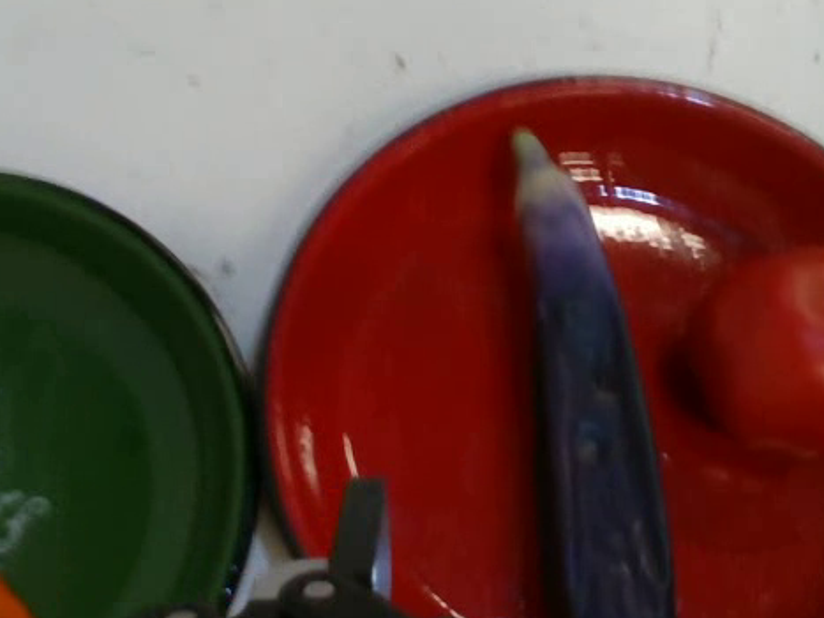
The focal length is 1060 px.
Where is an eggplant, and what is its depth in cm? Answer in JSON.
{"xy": [599, 481], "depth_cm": 34.4}
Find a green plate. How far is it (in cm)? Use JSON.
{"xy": [34, 338], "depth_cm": 37.8}
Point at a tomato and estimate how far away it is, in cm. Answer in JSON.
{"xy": [812, 345], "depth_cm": 34.2}
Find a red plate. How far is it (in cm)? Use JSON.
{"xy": [390, 375], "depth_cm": 38.5}
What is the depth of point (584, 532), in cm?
33.8
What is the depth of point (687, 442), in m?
0.384
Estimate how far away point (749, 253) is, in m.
0.411
